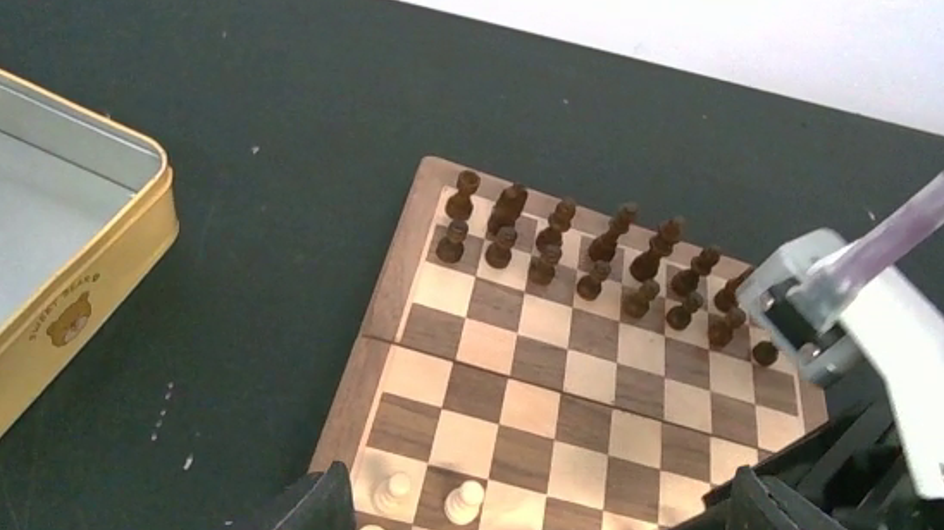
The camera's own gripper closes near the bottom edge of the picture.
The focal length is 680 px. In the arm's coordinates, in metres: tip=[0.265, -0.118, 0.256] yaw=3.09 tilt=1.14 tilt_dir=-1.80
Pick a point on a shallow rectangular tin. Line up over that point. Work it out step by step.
Shallow rectangular tin: at (80, 203)
Going straight down, the gripper lands: below the image
Gap right in the image ≈ -0.179 m
Gap up in the image ≈ 0.216 m
Image right, in the arm's axes = (cos(yaw), sin(yaw)) = (cos(3.09), sin(3.09)) = (-0.999, 0.052)
Image up, in the arm's axes = (-sin(yaw), cos(yaw)) = (-0.052, -0.999)
Move = gap right × image right + gap up × image up = -0.179 × (-0.999, 0.052) + 0.216 × (-0.052, -0.999) = (0.168, -0.225) m
Target = tip + move = (0.265, -0.118) + (0.168, -0.225) = (0.433, -0.343) m
Distance to move = √(0.168² + (-0.225)²) = 0.281 m
Lined up to begin with (within 0.02 m)? 0.281 ≥ 0.02, so no
